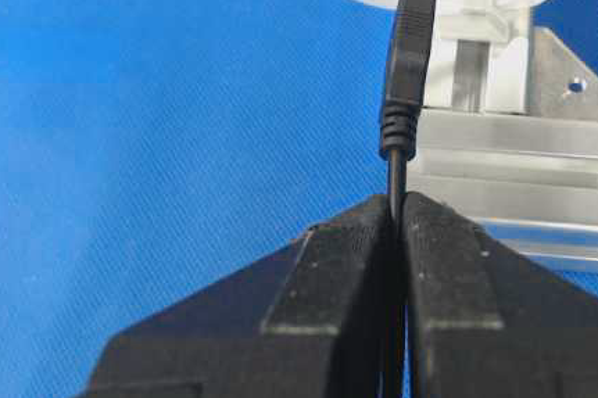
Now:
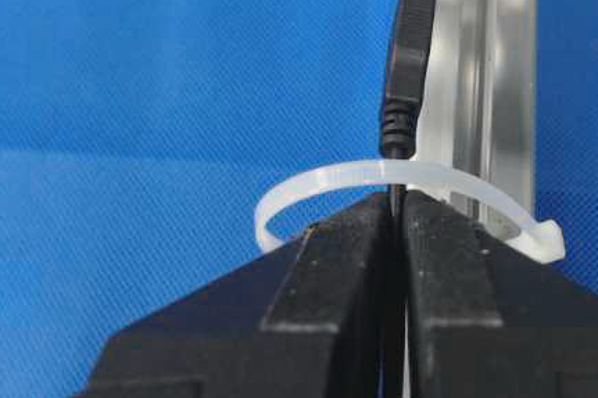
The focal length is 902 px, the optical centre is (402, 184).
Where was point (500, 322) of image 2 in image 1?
on the gripper
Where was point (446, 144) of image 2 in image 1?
out of view
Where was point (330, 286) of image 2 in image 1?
on the gripper
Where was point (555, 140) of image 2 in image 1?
out of view
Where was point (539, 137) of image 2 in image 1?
out of view
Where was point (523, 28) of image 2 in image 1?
out of view
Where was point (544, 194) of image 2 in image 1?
out of view
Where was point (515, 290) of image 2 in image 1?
on the gripper
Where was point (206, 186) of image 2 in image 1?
out of view
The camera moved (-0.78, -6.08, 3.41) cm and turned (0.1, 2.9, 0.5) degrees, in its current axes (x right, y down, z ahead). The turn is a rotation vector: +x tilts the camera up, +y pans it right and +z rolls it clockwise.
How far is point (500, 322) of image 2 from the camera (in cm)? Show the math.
Match in image 1: it moves with the camera, so can't triangulate
Depth: about 8.5 cm
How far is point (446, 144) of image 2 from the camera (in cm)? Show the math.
Match in image 1: out of view, so can't triangulate
Depth: about 20.9 cm
